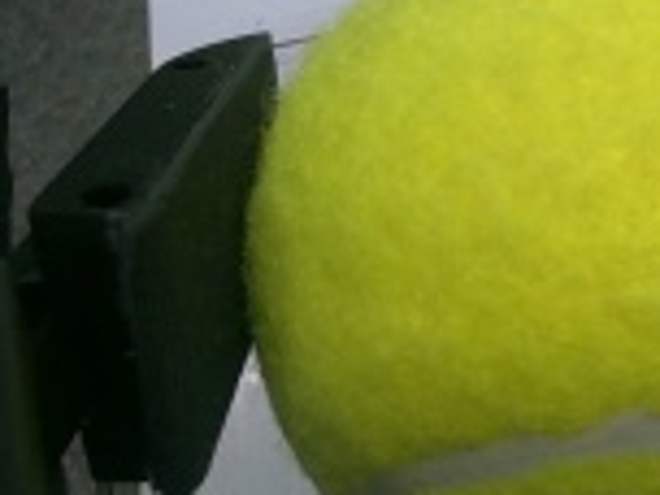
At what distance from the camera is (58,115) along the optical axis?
41.94 inches

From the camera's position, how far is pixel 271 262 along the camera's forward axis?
0.308 ft

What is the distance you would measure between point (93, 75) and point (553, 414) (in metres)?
1.05

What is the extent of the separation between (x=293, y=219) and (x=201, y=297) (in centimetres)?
1.1

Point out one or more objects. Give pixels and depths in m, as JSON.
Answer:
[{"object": "tennis ball", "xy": [610, 258], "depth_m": 0.070}]

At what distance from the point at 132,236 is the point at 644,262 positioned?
4.0 centimetres

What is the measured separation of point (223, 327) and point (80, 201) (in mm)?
20

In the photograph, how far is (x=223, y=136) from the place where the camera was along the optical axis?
9.5 cm

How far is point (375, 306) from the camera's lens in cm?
8.1

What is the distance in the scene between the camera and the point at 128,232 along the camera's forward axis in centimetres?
7.9

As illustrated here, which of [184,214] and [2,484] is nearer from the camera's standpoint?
[2,484]

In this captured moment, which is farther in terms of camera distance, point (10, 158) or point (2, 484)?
point (10, 158)

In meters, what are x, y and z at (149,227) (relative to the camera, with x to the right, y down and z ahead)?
(-0.014, -0.002, 0.081)

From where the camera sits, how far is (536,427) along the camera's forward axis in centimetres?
7.4

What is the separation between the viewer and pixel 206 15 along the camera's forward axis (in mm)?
235

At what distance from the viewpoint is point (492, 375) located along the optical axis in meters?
0.07

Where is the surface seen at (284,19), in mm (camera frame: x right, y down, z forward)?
(-10, -54, 228)
